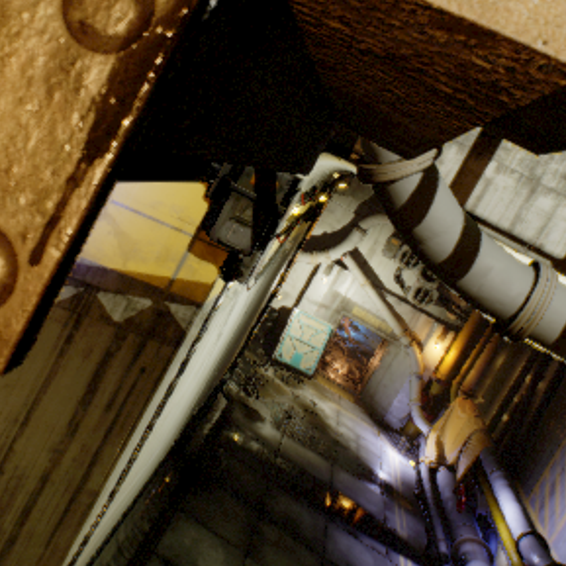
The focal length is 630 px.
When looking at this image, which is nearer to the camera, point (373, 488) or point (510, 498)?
point (510, 498)

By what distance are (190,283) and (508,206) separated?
110 inches

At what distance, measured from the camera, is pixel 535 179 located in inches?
208

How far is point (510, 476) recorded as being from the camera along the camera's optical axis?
1750 cm

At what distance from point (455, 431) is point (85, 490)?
16.7 metres

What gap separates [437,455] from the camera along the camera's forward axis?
21.2 metres

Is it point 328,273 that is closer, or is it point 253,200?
point 253,200

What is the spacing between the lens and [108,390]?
5.88m

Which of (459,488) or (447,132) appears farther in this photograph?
(459,488)

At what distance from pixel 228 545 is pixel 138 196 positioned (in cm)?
926

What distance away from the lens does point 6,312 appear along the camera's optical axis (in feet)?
1.93

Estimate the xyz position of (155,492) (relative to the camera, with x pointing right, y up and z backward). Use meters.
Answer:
(-2.47, -3.85, -12.60)

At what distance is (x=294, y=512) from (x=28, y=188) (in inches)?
605

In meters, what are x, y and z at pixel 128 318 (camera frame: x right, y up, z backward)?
(-1.40, -0.29, -5.65)

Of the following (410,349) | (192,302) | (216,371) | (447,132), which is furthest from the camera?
(410,349)

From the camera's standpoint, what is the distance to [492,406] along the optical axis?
23.5 m

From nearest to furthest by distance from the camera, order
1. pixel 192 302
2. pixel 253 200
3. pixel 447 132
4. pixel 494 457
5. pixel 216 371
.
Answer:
pixel 447 132 → pixel 253 200 → pixel 192 302 → pixel 216 371 → pixel 494 457

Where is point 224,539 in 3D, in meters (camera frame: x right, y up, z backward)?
(-1.18, -4.66, -12.76)

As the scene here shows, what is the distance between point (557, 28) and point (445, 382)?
2351cm

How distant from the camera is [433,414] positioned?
23561 millimetres

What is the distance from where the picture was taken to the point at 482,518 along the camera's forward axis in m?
19.2

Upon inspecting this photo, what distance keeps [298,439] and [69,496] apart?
12873 millimetres

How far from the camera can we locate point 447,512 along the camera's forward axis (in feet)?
61.7
